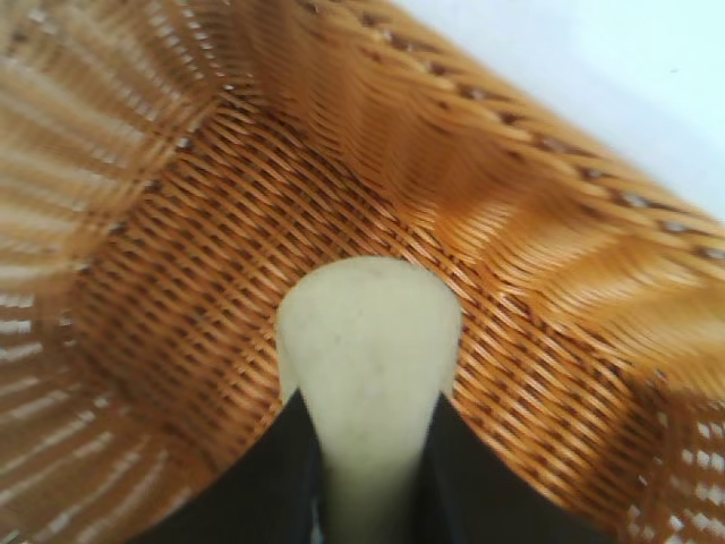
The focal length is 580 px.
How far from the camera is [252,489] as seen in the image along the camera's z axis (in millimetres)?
75

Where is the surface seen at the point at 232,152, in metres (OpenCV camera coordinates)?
(-0.061, -0.049, 0.265)

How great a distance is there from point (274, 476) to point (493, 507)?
0.03 m

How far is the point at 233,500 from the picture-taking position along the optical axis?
0.07 m

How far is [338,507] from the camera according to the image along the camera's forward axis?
9.0 centimetres

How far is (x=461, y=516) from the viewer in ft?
0.23

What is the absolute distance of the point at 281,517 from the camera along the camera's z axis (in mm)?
68

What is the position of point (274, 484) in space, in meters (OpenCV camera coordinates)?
(-0.012, 0.029, 0.076)

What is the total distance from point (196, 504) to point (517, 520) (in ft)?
0.13

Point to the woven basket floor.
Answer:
(192,273)

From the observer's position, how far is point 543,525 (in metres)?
0.07

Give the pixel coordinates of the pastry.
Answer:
(368, 323)

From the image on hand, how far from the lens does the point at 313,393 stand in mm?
90

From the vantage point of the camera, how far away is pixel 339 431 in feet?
0.28

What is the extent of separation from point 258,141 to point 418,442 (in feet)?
0.66
